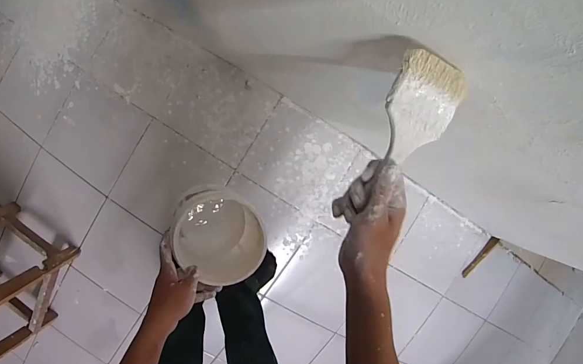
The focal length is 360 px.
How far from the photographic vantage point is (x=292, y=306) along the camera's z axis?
1.127 metres

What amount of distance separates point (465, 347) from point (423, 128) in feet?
4.264

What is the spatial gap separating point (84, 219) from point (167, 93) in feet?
1.608

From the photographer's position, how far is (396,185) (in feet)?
1.163

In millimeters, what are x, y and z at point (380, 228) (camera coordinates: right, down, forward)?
(86, 45, 337)

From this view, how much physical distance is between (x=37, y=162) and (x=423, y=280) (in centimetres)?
136.5

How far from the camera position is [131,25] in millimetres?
967

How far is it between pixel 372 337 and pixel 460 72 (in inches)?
11.25

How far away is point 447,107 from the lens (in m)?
0.332

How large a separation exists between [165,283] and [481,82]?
0.458 m

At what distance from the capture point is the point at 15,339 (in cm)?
79.0

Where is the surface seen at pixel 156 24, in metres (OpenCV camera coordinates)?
(-0.410, -0.484, 0.975)

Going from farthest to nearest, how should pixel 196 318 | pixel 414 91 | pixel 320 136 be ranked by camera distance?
pixel 320 136, pixel 196 318, pixel 414 91

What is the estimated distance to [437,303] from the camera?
118.3 cm

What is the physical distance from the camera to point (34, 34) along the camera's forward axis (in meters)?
0.912

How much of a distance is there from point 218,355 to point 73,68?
1060 mm

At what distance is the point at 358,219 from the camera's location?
0.351 meters

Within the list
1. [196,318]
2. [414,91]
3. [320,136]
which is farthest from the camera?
[320,136]

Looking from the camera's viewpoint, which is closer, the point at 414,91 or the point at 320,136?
the point at 414,91

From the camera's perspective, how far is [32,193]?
984mm

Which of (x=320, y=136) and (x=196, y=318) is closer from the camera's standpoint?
(x=196, y=318)

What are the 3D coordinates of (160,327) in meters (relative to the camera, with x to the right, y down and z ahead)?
(-0.161, 0.192, 0.416)
